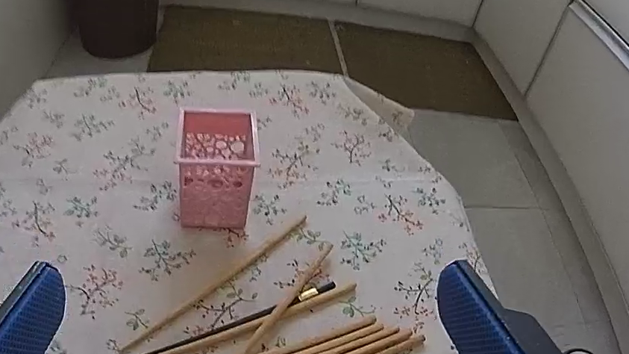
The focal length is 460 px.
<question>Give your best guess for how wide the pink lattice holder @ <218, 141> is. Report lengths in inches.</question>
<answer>About 2.7 in.</answer>
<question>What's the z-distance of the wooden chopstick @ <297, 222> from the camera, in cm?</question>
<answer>About 48.0 cm.</answer>
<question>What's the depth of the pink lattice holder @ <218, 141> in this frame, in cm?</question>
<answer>About 47.1 cm.</answer>
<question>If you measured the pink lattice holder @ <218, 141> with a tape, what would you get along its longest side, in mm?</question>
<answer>About 119 mm.</answer>
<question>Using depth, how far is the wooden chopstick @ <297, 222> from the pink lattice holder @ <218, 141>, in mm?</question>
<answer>About 119 mm.</answer>
